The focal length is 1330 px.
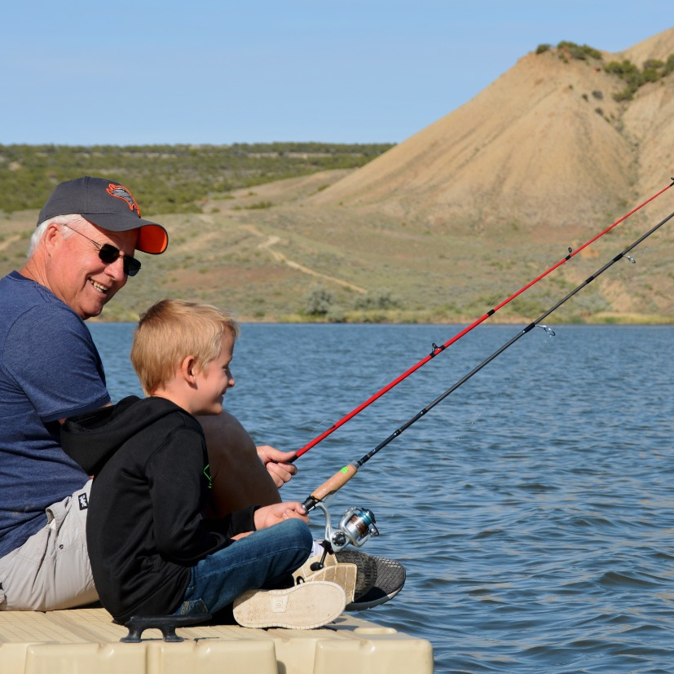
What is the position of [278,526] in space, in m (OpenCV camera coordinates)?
(-0.19, 0.60, 4.27)

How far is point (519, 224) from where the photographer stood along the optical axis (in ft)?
262

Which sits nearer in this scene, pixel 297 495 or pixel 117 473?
pixel 117 473

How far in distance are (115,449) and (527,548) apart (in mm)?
5646

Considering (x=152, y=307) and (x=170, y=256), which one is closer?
(x=152, y=307)

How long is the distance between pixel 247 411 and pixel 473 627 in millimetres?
11981

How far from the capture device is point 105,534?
13.1ft

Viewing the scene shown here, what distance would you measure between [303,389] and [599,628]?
53.3ft

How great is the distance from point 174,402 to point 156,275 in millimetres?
61277

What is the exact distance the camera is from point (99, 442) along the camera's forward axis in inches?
161

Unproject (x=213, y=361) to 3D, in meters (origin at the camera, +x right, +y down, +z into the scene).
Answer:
(-0.39, 0.08, 4.18)

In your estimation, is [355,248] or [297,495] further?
[355,248]

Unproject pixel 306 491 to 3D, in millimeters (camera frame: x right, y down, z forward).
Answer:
(-258, 1321, 11400)

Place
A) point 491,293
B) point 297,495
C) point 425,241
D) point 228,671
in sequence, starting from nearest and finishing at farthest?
point 228,671 < point 297,495 < point 491,293 < point 425,241

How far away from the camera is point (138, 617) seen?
12.8 ft

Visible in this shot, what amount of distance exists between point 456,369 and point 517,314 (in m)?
30.1

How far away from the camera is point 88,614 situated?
4.40m

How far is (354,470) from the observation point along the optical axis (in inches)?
218

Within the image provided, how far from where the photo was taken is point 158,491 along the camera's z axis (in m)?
3.89

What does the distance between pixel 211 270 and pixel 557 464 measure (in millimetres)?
51934

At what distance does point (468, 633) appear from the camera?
6964 millimetres

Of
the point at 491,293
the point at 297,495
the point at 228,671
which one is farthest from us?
the point at 491,293

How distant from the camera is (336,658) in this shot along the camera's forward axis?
3.94m
